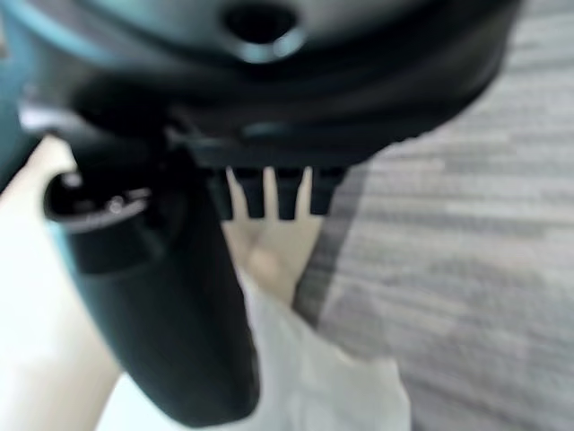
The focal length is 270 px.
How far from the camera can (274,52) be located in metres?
0.042

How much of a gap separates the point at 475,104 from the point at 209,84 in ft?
2.281

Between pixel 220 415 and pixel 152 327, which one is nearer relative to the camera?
pixel 152 327

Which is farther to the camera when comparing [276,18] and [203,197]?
[203,197]

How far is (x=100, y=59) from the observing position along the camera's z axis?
0.140ft

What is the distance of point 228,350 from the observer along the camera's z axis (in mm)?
74

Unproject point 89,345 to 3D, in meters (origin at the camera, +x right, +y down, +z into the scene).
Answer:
(-0.133, 0.081, 0.182)

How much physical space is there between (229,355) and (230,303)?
15 mm

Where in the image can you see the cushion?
(342,386)

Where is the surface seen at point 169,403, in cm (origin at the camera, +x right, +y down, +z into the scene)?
(-3.2, 4.9, 7.5)

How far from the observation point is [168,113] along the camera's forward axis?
0.169 feet

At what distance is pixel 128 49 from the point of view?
4.2cm

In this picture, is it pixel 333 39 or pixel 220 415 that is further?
pixel 220 415

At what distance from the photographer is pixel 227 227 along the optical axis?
31.9cm

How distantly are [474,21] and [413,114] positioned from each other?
0.051 ft

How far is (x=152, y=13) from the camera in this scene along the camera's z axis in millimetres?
39

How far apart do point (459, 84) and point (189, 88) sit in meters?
0.048

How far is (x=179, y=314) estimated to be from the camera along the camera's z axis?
0.061m
